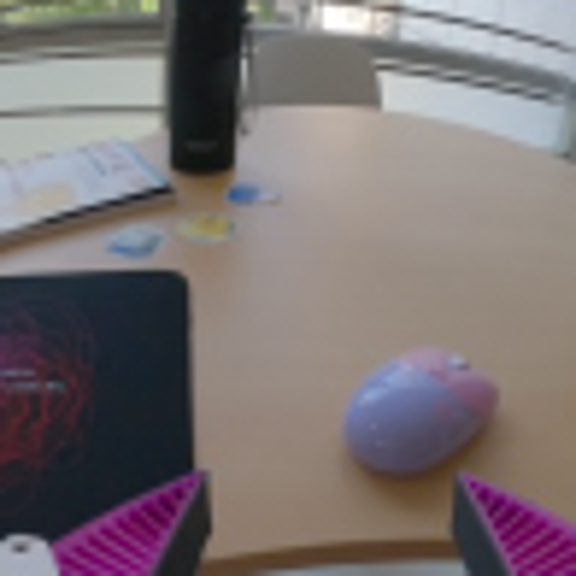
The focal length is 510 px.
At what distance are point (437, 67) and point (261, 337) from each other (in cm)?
159.2

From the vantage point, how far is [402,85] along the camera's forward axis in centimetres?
169.1

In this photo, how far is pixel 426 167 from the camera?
644 millimetres

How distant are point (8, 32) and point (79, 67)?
35.0 cm

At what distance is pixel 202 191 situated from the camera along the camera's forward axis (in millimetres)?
525

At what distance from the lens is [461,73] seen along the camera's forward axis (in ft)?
5.304

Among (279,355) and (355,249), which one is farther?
(355,249)

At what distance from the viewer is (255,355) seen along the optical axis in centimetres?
32.4

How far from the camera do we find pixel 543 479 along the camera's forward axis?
0.817ft

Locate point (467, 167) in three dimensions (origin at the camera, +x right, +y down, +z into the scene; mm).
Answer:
(244, -167, 666)

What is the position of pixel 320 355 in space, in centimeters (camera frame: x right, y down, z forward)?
(2.0, 4.3, 33.0)

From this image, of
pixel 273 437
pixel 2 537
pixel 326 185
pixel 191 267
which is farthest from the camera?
pixel 326 185

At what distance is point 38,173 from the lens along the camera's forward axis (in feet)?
1.704

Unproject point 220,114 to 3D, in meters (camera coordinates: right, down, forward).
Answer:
(-0.075, -0.187, 0.534)

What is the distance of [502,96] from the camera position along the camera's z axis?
66.39 inches

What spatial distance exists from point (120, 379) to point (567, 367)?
0.304m

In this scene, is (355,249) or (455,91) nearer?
(355,249)

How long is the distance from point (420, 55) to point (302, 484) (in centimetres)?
167.8

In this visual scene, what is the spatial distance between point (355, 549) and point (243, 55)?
0.484 m

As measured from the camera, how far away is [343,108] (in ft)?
2.826

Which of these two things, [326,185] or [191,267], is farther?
[326,185]

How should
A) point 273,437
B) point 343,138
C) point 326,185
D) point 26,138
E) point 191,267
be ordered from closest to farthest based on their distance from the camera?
point 273,437, point 191,267, point 326,185, point 343,138, point 26,138

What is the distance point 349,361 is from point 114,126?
1661 mm
